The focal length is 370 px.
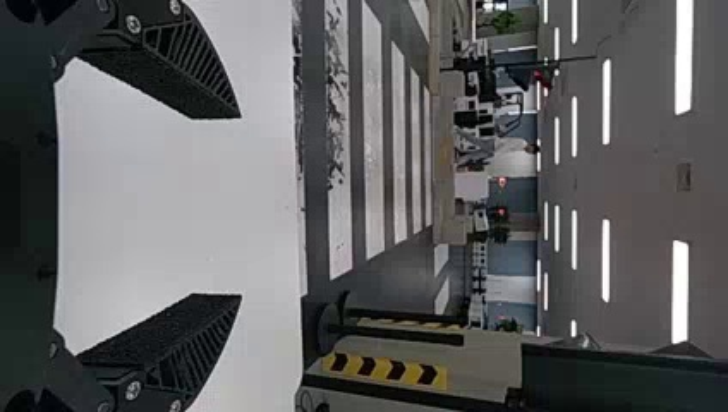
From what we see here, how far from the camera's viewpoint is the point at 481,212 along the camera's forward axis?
1332.7 centimetres

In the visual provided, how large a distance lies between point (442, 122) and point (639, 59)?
10.829 ft

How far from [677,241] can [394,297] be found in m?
2.75

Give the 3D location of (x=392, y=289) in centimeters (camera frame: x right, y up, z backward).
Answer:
(24.2, -91.8, -403.3)

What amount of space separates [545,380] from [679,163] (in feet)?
10.39

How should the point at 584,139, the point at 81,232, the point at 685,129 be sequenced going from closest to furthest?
the point at 81,232
the point at 685,129
the point at 584,139

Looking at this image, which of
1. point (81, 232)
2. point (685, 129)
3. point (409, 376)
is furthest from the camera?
point (685, 129)

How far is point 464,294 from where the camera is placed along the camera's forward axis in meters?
12.73

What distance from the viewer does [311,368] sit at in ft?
7.50

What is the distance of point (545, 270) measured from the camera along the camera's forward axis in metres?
12.13

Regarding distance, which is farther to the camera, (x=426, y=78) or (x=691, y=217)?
(x=426, y=78)

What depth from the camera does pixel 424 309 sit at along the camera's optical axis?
5865 millimetres

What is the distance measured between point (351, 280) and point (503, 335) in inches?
46.83

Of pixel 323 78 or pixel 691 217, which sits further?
pixel 691 217

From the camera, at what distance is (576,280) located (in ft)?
25.42

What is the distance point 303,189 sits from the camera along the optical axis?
7.204 ft

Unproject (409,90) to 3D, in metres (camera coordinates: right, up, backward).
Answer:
(0.510, 1.475, -4.804)

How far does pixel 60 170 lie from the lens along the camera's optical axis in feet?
0.97

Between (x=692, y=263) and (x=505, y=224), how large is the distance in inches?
429.98

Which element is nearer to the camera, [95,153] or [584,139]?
[95,153]

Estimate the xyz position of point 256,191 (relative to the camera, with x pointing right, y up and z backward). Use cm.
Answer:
(-16.3, 1.9, -53.6)

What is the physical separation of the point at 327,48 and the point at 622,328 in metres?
5.17

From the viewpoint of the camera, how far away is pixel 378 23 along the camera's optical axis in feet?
11.70
